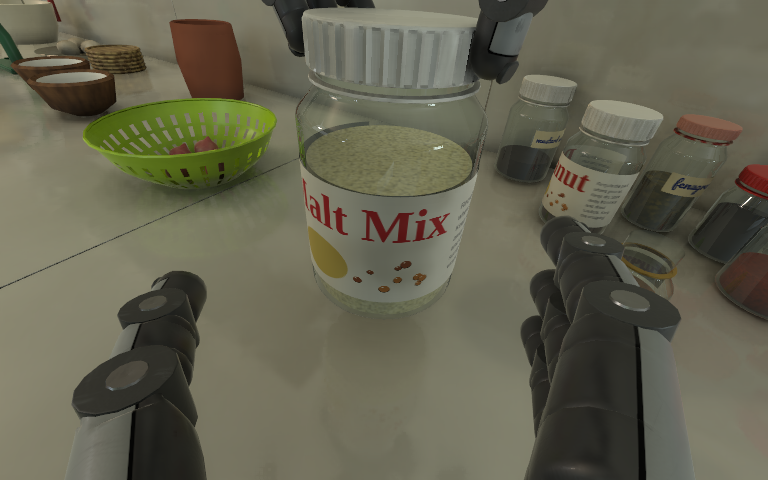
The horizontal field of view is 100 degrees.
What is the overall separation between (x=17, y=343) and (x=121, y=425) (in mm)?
250

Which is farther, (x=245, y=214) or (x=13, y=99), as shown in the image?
(x=13, y=99)

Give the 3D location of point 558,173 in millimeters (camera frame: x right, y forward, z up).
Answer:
(185, 346, 71)

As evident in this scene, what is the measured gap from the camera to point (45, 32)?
995 mm

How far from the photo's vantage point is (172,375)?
8.0 cm

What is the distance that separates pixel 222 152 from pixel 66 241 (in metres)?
0.16

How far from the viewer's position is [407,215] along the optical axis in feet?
0.49

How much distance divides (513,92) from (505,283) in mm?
325

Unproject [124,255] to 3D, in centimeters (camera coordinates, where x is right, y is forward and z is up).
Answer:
(-23.3, 29.3, -1.4)

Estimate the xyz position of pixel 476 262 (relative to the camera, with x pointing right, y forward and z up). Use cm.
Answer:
(9.0, 31.5, -2.2)

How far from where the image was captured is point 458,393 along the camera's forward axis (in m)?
0.21

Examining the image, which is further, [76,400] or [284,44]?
[284,44]

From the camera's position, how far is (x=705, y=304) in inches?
11.37

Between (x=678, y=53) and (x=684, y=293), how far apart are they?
27.5 cm

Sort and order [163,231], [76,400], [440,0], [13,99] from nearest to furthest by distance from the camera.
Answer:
[76,400] → [163,231] → [440,0] → [13,99]

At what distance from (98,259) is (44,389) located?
125 millimetres

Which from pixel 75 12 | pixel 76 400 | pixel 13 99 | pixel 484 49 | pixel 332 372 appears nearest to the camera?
pixel 76 400

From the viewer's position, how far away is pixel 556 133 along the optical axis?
0.41 meters

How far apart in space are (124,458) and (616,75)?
21.34 inches

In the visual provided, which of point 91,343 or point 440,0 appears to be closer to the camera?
point 91,343

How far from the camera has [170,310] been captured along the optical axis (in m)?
0.10

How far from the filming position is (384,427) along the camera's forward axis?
19.2cm

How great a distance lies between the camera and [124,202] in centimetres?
35.8
